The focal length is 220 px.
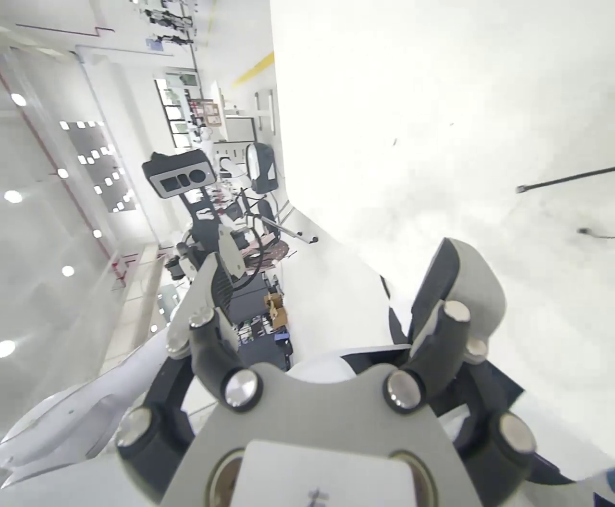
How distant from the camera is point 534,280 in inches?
7.19

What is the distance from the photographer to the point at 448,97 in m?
0.210

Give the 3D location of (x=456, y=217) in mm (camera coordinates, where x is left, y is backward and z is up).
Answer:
(-140, -230, 21)

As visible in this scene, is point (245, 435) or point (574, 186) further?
point (574, 186)

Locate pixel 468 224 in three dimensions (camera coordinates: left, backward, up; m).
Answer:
(-0.147, -0.220, 0.013)

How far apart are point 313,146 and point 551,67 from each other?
390mm

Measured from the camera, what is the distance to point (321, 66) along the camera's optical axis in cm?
38.7

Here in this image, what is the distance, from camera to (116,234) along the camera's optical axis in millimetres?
5845

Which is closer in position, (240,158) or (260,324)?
(240,158)

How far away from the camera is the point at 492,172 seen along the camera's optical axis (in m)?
0.191

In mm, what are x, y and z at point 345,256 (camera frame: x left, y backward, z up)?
(-163, -1820, -164)

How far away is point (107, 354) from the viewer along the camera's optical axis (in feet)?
16.351

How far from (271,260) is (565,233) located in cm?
213.8

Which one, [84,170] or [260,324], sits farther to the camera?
[84,170]

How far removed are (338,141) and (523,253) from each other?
1.036 ft

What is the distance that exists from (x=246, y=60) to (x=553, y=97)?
12.324 ft

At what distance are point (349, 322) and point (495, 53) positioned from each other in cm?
208.6

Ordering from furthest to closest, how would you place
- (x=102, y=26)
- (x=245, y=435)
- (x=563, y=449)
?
1. (x=102, y=26)
2. (x=563, y=449)
3. (x=245, y=435)

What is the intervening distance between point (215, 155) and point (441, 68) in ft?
9.761

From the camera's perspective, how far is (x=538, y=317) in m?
0.186

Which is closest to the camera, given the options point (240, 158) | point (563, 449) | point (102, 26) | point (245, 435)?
point (245, 435)

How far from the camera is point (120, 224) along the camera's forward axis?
19.103 ft

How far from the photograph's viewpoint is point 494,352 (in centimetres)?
22.7
